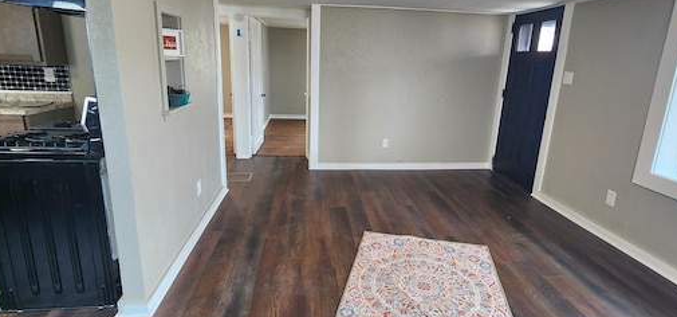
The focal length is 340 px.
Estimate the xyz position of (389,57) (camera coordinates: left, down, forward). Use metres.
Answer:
(-0.67, -1.33, 4.42)

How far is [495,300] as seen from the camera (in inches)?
88.0

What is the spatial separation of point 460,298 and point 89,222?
2.25 meters

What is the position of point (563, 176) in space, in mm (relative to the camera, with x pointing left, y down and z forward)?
(-2363, 187, 3534)

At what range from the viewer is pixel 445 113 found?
4.71 m

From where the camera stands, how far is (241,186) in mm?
4112

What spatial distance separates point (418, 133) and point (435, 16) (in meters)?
1.54

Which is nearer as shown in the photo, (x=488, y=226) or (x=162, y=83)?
(x=162, y=83)

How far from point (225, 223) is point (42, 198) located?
145 centimetres

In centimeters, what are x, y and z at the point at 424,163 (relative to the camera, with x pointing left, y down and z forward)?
(-123, 6, 489)

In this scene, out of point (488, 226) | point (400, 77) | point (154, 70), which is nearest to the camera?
point (154, 70)

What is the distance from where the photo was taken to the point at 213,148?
3480mm

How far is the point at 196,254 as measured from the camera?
2700 millimetres

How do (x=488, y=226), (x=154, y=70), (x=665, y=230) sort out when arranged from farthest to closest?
(x=488, y=226) > (x=665, y=230) > (x=154, y=70)

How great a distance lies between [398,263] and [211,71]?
2.40 metres

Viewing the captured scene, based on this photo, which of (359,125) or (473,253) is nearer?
(473,253)

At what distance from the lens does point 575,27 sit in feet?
10.8

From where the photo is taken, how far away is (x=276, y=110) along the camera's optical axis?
8.46m

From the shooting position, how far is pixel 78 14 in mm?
1901

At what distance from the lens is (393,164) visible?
4850 mm

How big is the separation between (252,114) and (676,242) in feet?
15.9

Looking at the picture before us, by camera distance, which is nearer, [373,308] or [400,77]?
[373,308]

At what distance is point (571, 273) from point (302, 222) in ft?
7.22
